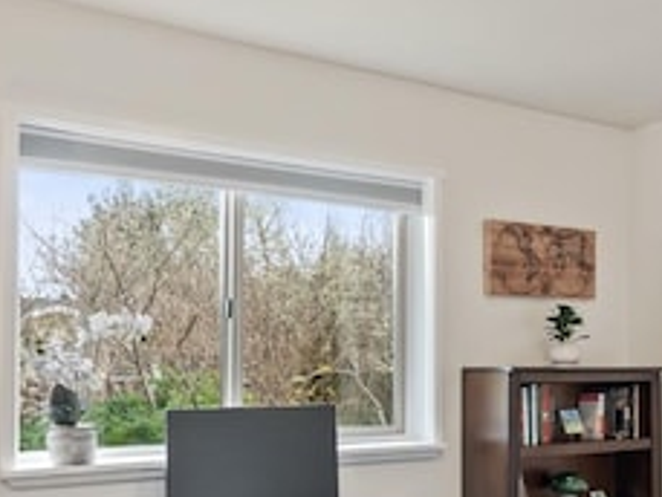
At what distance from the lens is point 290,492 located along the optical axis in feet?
9.40

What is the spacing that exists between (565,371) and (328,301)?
96cm

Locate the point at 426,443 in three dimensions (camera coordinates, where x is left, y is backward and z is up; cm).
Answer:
(-38, -341, -76)

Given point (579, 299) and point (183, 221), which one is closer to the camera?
point (183, 221)

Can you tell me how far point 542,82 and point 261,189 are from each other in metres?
1.19

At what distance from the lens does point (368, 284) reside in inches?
138

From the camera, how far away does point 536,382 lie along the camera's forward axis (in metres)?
3.40

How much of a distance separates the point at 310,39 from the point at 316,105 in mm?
277

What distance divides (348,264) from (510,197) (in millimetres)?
794

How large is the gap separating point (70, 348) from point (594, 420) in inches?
81.9

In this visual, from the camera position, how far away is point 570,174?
394cm

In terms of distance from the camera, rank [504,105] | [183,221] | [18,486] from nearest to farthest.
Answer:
[18,486] → [183,221] → [504,105]

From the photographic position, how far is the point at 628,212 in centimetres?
412

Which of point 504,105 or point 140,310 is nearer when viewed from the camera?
point 140,310

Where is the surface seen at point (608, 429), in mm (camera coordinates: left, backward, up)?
(-1183, -3661, -767)

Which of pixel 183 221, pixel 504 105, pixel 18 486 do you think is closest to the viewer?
pixel 18 486

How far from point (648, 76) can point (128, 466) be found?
235 cm

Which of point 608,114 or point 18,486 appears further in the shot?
point 608,114

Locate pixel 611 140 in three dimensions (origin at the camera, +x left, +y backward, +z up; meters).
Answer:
(-1.30, -4.09, 0.49)

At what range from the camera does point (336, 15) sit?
288cm

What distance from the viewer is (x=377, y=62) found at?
10.9 feet

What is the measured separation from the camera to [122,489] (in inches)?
111

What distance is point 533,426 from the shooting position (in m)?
3.44
